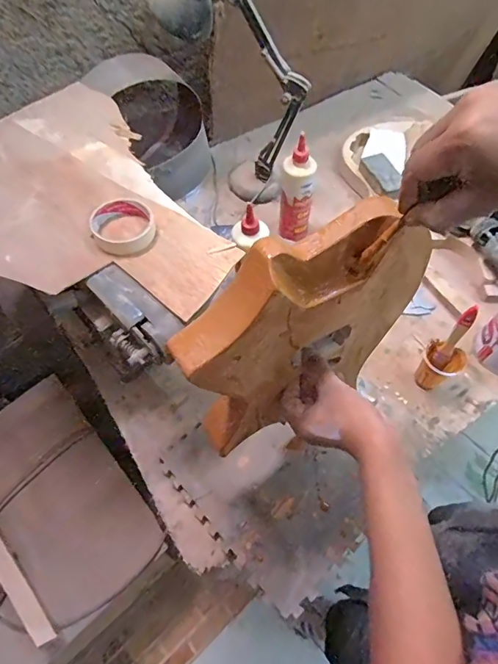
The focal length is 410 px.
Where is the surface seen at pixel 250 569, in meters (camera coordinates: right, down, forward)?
(0.002, 0.344, 0.592)

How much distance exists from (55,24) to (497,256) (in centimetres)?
94.1

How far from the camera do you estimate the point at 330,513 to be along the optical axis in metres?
0.635

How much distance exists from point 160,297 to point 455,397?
0.545 m

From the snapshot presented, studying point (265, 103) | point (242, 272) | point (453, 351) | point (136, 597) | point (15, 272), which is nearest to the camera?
point (242, 272)

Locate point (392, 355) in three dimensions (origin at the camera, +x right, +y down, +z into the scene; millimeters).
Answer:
(271, 45, 772)

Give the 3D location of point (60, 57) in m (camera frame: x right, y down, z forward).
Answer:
(-0.373, -0.543, 0.809)

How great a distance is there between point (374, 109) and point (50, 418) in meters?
1.332

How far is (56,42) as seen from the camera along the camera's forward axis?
2.581 feet

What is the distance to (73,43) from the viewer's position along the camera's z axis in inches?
31.71

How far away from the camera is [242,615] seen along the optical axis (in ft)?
3.904

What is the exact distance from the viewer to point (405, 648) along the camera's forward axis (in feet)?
1.040

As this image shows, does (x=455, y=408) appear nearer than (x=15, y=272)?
No

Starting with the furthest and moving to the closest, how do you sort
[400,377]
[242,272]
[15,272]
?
1. [400,377]
2. [15,272]
3. [242,272]

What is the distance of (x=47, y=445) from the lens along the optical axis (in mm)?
1213

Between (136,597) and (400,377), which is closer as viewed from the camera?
(400,377)

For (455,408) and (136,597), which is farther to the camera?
(136,597)

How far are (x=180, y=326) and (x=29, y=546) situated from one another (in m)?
0.819

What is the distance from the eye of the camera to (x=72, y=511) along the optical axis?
1.125 m

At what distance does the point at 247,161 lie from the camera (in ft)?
3.288

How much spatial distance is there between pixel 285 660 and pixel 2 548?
815 millimetres

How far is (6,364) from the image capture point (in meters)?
1.156

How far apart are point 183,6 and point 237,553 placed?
0.902 m
